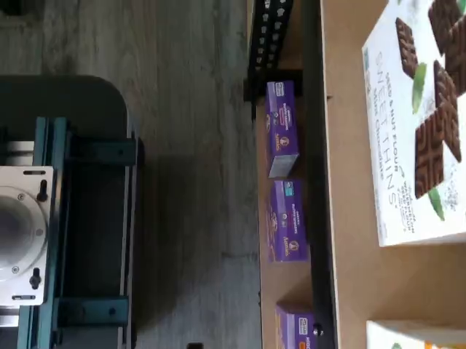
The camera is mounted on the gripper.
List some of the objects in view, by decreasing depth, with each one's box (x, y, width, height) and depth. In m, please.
1. purple box: [266, 81, 33, 97], 0.771 m
2. purple box: [267, 180, 42, 82], 0.740 m
3. black metal shelf frame: [244, 0, 94, 349], 0.736 m
4. purple box: [275, 305, 41, 44], 0.711 m
5. white chocolate box: [363, 0, 103, 246], 0.227 m

